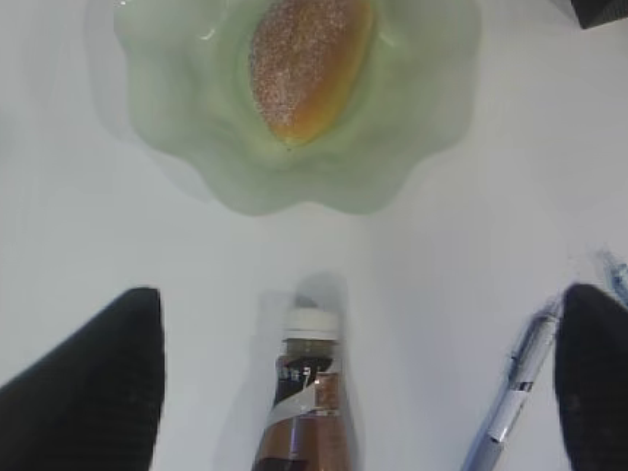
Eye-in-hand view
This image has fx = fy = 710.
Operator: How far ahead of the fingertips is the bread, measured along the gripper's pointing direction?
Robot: ~11.9 in
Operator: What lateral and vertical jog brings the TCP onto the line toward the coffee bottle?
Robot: left by 1.1 in, then down by 8.2 in
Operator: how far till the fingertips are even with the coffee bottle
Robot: ~7.8 in
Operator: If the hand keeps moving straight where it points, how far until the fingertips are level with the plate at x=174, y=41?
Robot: ~13.6 in
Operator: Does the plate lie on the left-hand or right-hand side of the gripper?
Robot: left
